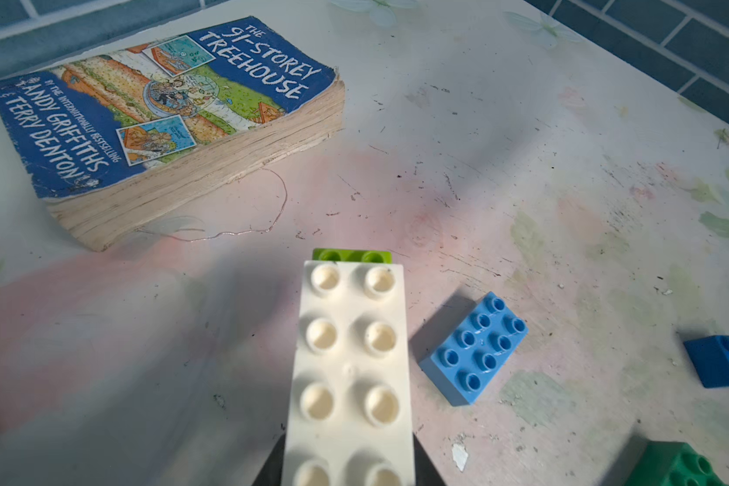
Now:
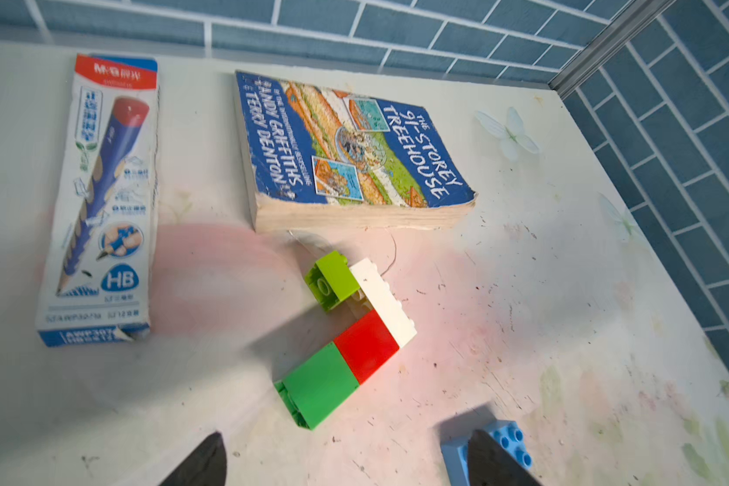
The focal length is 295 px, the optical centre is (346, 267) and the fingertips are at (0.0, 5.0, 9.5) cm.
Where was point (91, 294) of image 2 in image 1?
out of view
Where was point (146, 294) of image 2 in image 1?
out of view
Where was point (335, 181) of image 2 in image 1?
[154, 142]
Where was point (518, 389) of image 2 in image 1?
[489, 257]
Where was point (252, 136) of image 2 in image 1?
[22, 143]
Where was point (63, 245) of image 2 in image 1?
out of view
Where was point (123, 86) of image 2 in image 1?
out of view
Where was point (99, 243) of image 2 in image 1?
out of view
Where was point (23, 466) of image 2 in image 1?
out of view
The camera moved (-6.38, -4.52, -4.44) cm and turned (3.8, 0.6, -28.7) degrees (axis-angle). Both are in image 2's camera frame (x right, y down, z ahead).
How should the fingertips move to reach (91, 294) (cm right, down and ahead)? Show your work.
Same point in image 1: out of view, so can't triangulate
Estimated depth ≈ 16.3 cm
Right of the camera ≈ -14.1 cm
Down from the camera ≈ 1.3 cm
From the fingertips = (right, down, depth) - fingertips = (-14.1, 1.3, 16.3) - (0.0, 5.0, 9.5) = (-14.1, -3.7, 6.8) cm
Would closing now pinch that exact spot? no
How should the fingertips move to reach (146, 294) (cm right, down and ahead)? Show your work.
Same point in image 1: out of view, so can't triangulate
Estimated depth ≈ 17.2 cm
Right of the camera ≈ -11.6 cm
Down from the camera ≈ 1.4 cm
From the fingertips = (right, down, depth) - fingertips = (-11.6, 1.4, 17.2) - (0.0, 5.0, 9.5) = (-11.6, -3.6, 7.7) cm
Would closing now pinch that exact spot? no
